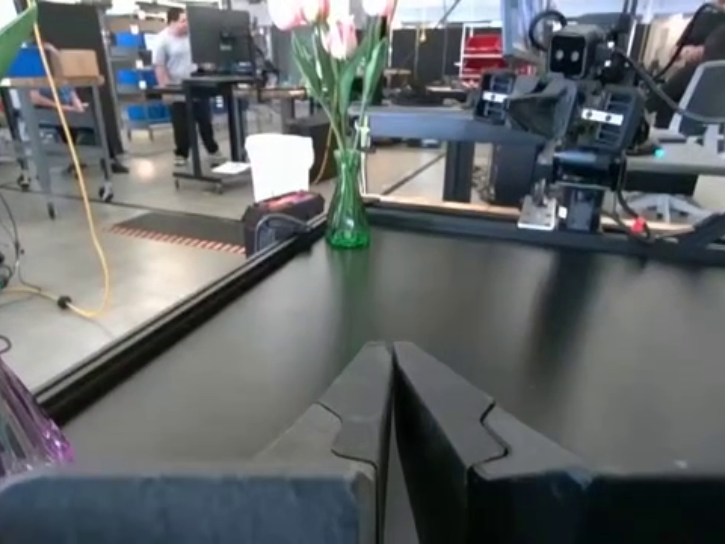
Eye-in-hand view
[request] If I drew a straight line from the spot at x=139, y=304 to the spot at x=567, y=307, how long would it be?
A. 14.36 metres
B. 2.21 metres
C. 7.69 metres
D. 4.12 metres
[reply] B
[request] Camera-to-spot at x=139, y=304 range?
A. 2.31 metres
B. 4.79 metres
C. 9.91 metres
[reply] A
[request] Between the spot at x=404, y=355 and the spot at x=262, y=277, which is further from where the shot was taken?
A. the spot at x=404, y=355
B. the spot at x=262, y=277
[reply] B
